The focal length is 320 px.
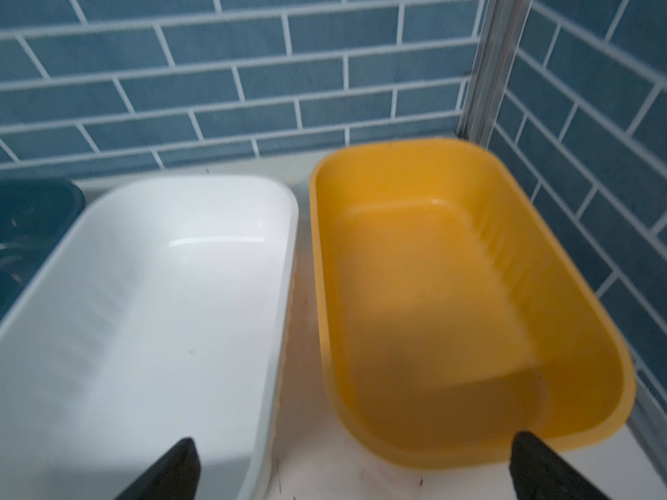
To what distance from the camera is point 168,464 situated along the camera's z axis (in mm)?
80

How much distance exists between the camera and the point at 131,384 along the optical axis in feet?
0.765

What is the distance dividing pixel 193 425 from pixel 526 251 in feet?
0.868

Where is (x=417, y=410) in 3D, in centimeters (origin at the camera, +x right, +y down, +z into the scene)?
(5.8, 10.3, 21.2)

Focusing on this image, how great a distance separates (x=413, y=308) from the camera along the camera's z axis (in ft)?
0.861

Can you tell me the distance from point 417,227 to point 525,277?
0.112 m

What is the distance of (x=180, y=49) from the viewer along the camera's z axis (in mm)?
355

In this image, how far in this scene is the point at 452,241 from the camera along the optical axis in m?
0.308

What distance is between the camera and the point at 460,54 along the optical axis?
0.397 metres

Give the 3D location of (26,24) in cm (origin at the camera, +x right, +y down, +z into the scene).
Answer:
(-28.5, -19.7, 32.8)

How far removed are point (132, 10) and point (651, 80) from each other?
0.446 metres

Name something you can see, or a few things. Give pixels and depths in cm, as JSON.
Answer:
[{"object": "yellow tub", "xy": [444, 304], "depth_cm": 26.3}, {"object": "white tub", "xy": [125, 315], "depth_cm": 27.0}]

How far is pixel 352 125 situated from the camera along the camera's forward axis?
442mm

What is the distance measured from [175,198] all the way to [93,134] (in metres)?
0.196

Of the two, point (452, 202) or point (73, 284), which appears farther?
point (452, 202)

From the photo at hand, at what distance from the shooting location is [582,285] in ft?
0.620

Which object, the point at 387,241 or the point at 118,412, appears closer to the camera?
the point at 118,412

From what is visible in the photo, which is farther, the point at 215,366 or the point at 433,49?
the point at 433,49
